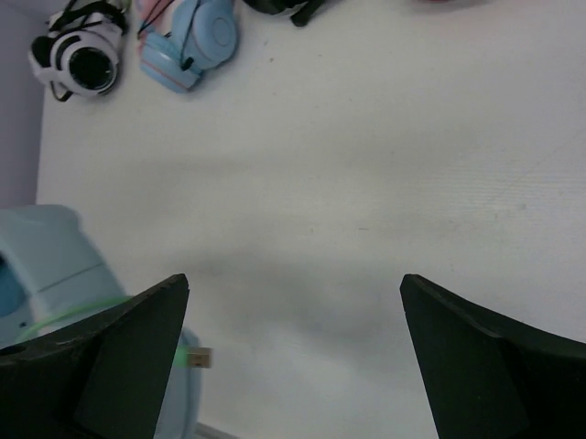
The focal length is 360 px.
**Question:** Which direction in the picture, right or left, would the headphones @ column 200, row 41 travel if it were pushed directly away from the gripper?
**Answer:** Left.

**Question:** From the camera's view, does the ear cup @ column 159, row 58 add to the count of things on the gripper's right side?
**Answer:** No.

